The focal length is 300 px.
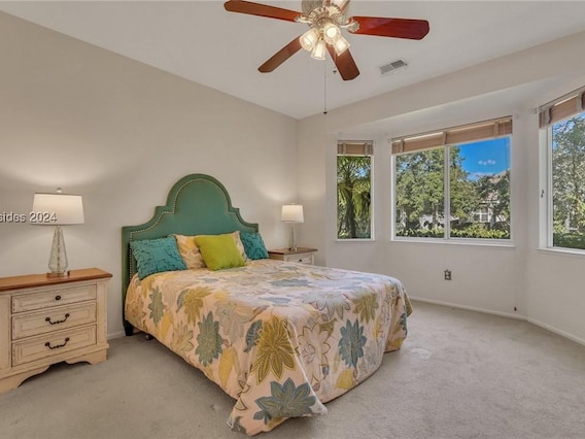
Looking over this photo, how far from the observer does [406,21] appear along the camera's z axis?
1694 millimetres

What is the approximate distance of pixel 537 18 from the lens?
2.38 m

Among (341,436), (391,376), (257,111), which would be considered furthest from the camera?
(257,111)

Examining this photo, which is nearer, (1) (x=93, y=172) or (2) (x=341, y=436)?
(2) (x=341, y=436)

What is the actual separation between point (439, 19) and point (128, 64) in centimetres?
294

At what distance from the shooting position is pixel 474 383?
2.06 metres

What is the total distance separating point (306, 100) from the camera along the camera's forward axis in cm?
416

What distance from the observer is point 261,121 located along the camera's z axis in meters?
4.42

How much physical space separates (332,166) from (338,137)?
46cm

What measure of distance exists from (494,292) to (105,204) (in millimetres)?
4413

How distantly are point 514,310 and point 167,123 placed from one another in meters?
4.52

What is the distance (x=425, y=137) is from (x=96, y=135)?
156 inches

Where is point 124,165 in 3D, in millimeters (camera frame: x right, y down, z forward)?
(-1687, -544, 3135)

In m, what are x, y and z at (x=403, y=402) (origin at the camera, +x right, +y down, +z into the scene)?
(0.70, 1.15, 1.87)

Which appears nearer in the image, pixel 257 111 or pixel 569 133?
pixel 569 133

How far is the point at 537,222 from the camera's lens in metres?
3.23

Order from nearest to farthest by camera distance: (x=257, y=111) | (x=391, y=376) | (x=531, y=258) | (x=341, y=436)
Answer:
(x=341, y=436) < (x=391, y=376) < (x=531, y=258) < (x=257, y=111)

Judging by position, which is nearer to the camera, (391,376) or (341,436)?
(341,436)

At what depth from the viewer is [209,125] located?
3822mm

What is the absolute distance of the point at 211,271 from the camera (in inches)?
119

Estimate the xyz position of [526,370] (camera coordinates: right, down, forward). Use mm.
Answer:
(1780, 1145, 2225)

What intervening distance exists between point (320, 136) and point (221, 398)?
3703 millimetres

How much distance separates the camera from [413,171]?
4.37 metres
